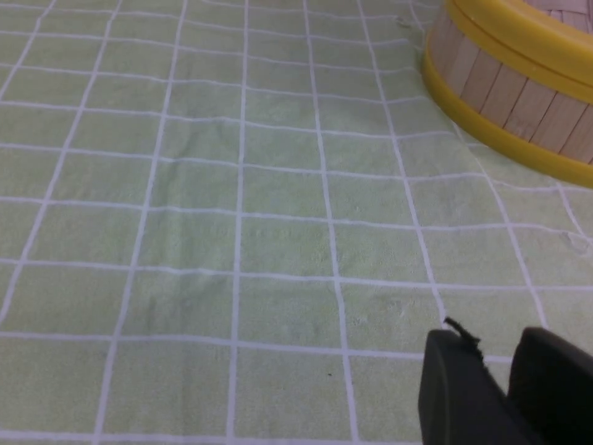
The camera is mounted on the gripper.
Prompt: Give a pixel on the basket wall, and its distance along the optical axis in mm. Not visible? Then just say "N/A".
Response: (529, 114), 338 mm

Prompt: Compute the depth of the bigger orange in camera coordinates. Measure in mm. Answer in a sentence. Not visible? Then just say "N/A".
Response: N/A

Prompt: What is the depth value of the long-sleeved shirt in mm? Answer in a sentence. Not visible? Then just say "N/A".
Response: N/A

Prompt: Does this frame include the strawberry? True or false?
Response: False

